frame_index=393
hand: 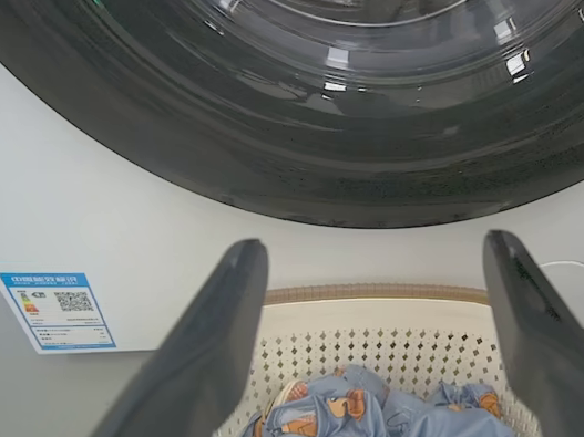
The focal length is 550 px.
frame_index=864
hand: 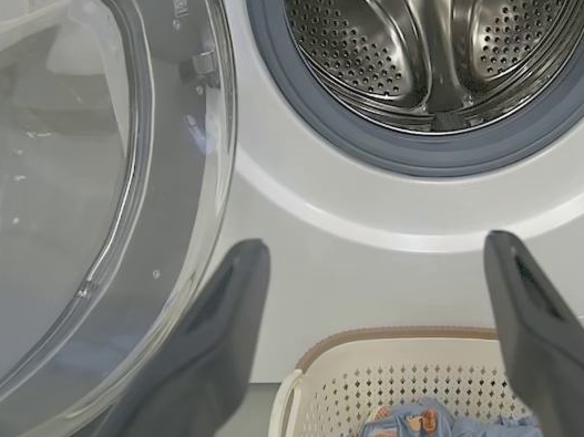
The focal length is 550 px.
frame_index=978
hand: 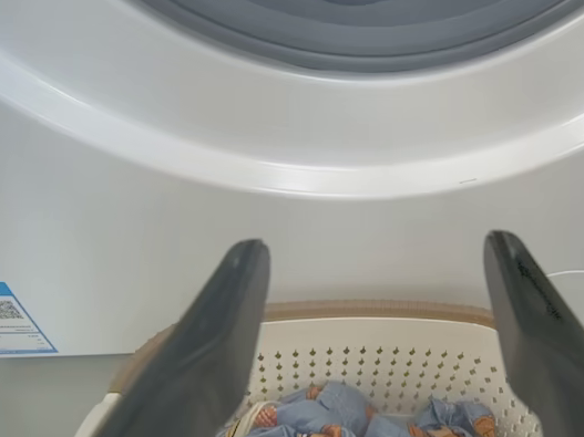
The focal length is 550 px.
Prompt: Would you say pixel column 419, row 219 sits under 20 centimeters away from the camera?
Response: no

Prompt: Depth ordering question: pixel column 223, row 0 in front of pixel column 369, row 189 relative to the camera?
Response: yes

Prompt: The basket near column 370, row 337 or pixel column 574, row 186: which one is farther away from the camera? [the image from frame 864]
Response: the basket near column 370, row 337

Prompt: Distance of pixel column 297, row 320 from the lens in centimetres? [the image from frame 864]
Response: about 59.2 centimeters

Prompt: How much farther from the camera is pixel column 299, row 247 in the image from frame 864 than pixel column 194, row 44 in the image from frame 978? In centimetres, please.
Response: 27.8 centimeters

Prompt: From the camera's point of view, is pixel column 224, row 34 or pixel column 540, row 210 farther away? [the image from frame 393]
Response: pixel column 540, row 210

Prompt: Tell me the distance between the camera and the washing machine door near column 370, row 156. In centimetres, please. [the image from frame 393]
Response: about 34.2 centimeters

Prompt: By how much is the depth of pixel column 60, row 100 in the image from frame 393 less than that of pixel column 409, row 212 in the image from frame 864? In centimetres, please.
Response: 20.0 centimeters

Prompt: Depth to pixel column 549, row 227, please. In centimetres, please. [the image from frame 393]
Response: about 42.5 centimeters

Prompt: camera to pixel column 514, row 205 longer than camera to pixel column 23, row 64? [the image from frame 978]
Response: yes

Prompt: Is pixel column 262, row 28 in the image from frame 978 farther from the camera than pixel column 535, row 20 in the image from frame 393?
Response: no

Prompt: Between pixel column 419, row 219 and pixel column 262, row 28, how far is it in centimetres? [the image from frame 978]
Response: about 15.6 centimeters

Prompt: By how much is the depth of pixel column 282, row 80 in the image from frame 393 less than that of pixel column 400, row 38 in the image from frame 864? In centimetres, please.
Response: 36.6 centimeters

